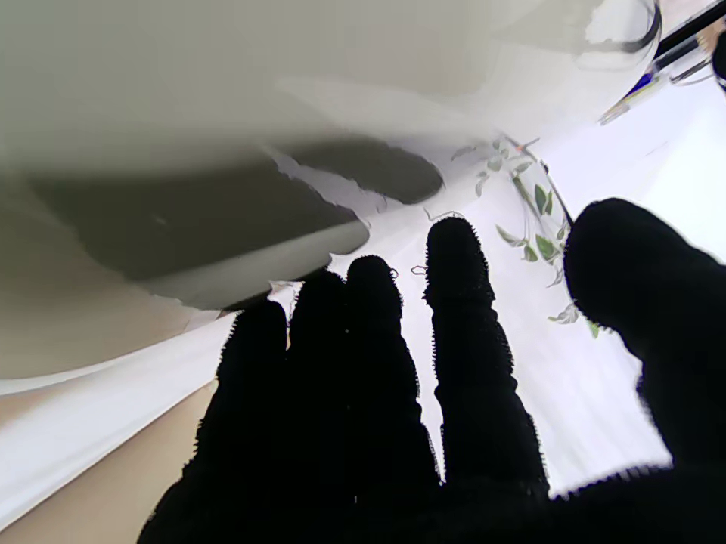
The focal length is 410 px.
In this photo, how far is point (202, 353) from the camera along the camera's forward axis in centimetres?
37.3

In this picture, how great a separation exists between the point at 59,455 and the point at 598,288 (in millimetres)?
351

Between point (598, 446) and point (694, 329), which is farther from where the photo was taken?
point (598, 446)

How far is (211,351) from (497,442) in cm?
33.7

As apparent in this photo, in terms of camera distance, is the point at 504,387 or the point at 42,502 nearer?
the point at 504,387

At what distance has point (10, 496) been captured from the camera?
26.3cm

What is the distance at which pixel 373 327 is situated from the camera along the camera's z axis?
111mm

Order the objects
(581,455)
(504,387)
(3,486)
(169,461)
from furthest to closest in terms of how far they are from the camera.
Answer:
1. (581,455)
2. (169,461)
3. (3,486)
4. (504,387)

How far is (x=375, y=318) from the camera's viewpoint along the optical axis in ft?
0.372

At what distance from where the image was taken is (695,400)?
5.6 cm

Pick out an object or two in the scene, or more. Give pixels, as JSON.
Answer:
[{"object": "blurred shell", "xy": [112, 113]}]

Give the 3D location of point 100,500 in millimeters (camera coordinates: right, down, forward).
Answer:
(-182, 159, 288)

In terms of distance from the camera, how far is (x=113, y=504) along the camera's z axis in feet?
0.955

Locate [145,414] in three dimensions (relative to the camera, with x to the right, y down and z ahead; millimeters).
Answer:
(-171, 112, 327)

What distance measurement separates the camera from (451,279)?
11.0 centimetres

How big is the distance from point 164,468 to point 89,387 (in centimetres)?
8.3

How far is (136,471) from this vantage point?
309 millimetres
